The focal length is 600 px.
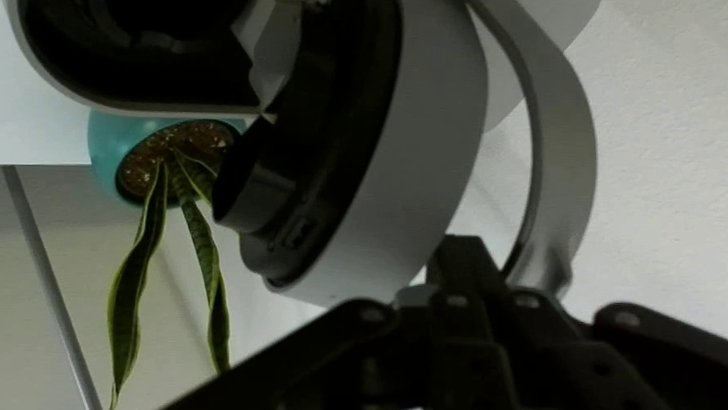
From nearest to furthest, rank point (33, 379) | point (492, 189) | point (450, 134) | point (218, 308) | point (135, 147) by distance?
1. point (450, 134)
2. point (218, 308)
3. point (135, 147)
4. point (492, 189)
5. point (33, 379)

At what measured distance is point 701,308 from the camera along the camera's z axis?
55.9cm

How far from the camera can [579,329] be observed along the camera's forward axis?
0.122 metres

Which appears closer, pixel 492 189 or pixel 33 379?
pixel 492 189

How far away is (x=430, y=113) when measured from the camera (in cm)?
17.7

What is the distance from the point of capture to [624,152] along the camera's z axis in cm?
58.8

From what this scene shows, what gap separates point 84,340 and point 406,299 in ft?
3.629

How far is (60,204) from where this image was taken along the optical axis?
4.173 feet

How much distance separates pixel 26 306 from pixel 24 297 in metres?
0.019

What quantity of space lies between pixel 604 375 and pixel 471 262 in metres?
0.056

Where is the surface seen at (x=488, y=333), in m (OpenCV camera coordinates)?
(0.024, 0.024, 0.114)

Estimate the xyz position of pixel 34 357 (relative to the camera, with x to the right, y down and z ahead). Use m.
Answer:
(-0.570, 0.262, 1.030)

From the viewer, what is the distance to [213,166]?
544mm

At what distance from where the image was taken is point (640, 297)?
0.593m

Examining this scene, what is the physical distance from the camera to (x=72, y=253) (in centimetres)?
121.0

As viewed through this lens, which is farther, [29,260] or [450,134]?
[29,260]

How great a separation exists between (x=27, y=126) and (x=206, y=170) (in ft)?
0.643

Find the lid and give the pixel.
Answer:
(418,131)
